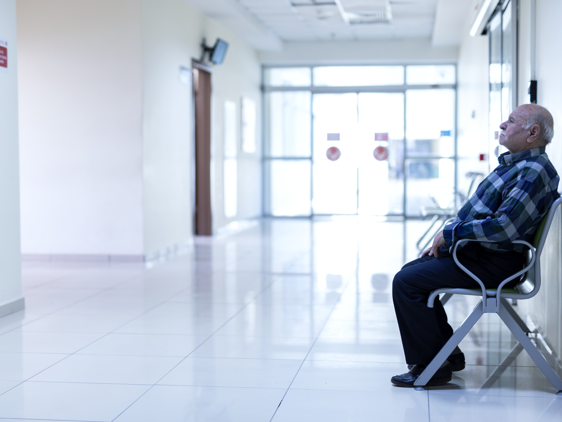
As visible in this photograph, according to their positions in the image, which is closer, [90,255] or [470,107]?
[90,255]

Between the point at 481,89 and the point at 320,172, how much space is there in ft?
18.2

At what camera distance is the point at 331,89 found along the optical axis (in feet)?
41.4

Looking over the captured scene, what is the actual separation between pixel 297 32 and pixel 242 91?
54.9 inches

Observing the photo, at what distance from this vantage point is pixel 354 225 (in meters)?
11.3

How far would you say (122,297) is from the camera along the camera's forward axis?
196 inches

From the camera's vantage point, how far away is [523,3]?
4.39 meters

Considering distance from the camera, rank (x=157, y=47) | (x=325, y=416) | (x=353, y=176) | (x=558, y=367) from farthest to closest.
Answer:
(x=353, y=176) > (x=157, y=47) > (x=558, y=367) > (x=325, y=416)

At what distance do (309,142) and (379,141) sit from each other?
4.55 ft

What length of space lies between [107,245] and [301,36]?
20.6 ft

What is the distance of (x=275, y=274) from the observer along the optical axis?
6000 mm

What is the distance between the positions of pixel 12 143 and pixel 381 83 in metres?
9.19

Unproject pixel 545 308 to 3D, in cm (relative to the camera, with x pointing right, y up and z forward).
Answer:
(145, -53, 353)

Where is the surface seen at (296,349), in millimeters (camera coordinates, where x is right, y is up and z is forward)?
(86, -749, 3487)

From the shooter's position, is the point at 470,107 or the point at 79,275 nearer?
the point at 79,275

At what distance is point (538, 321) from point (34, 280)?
13.8 ft

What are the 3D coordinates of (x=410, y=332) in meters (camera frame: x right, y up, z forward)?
(0.57, -0.53, 2.81)

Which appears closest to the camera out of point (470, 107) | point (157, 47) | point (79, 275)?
point (79, 275)

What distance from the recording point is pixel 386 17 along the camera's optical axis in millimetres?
10004

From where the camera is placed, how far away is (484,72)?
728 cm

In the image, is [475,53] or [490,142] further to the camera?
[475,53]

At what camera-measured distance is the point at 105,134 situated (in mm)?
6855

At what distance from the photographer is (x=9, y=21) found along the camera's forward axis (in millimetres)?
4379
